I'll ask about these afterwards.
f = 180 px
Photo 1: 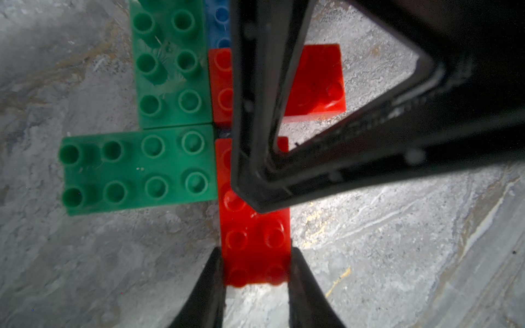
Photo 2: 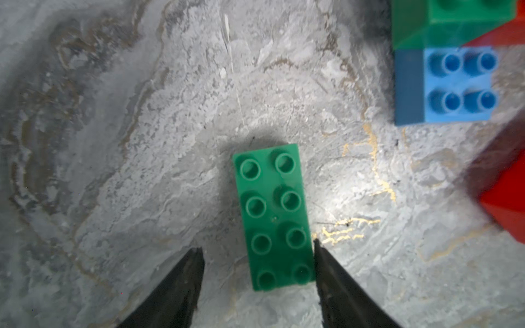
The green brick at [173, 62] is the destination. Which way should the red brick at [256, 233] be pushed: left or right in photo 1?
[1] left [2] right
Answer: [1]
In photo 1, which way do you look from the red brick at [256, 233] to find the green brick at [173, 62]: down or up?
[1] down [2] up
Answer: [2]
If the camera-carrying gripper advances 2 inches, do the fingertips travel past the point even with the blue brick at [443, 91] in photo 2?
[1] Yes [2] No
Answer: [1]
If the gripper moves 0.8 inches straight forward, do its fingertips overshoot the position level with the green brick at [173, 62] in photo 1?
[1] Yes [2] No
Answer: [2]
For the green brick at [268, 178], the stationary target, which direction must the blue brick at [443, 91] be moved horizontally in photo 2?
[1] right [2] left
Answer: [2]
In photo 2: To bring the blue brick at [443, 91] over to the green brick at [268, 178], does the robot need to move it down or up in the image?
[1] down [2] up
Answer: [1]
